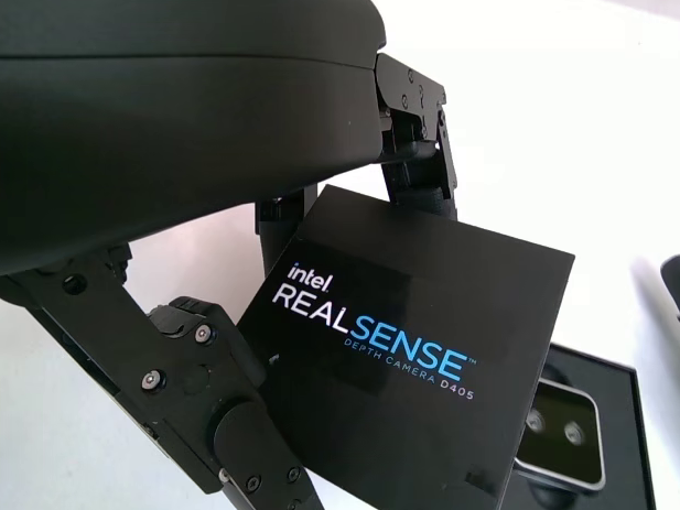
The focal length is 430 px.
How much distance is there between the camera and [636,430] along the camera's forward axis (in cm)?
21.3

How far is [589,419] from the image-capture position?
200 millimetres

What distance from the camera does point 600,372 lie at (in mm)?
229

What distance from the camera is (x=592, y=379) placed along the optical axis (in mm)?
226

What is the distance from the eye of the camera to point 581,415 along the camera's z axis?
200 mm

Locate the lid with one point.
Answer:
[413, 361]
